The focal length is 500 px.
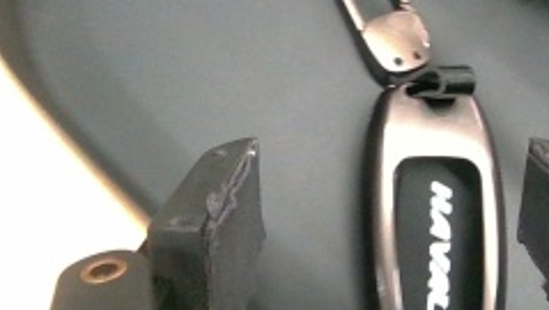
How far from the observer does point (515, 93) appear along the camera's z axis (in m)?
0.157

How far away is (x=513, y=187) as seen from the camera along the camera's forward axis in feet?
0.493

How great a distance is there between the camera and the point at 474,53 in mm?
161

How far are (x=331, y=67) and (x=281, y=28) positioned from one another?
2.2 centimetres

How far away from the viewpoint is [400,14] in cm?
16.2

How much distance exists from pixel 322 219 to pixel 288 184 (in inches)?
0.59

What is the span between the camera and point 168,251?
0.072m

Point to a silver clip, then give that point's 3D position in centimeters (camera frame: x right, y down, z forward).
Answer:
(384,14), at (3.8, -4.8, 16.7)

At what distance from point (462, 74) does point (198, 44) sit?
8.6 cm

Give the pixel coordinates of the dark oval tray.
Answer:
(210,21)

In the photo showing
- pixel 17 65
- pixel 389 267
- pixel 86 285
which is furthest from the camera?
pixel 17 65

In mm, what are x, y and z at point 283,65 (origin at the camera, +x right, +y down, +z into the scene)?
(4, -30, 166)

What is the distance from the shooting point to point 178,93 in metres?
0.166

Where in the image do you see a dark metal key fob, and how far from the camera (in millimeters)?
[437, 262], 133 millimeters

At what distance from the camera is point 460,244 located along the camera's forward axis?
13.2 cm

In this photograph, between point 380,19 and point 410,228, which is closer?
point 410,228

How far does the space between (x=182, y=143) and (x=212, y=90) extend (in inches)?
0.77

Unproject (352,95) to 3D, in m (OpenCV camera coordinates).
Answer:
(0.026, -0.020, 0.161)

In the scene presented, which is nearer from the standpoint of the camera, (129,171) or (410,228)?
(410,228)

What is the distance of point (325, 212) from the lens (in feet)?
0.503
